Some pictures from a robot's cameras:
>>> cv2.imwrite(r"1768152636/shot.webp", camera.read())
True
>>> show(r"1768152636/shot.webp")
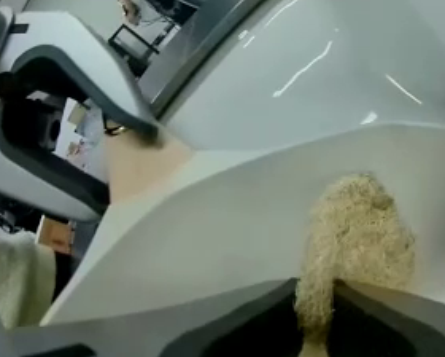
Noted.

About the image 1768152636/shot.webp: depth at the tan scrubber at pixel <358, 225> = 4.1 inches.
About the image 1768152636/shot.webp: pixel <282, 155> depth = 4.8 inches.
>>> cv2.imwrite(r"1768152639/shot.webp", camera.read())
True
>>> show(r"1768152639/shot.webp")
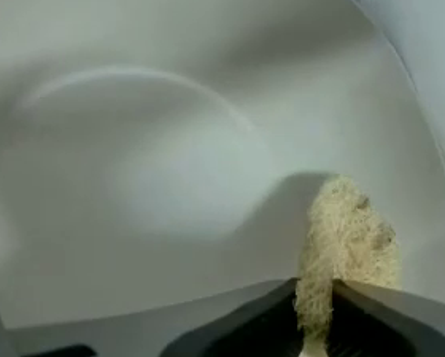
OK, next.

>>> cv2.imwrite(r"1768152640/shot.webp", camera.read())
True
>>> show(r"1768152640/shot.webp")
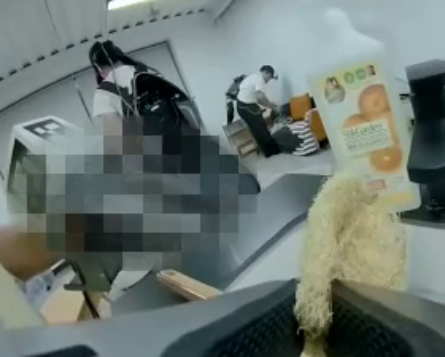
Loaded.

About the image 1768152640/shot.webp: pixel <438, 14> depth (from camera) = 52.9 inches.
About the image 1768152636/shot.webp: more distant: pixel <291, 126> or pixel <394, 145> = Pixel <291, 126>.
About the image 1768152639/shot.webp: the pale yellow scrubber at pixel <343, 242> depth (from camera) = 4.2 inches.
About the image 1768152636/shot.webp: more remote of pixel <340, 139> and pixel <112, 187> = Pixel <112, 187>.
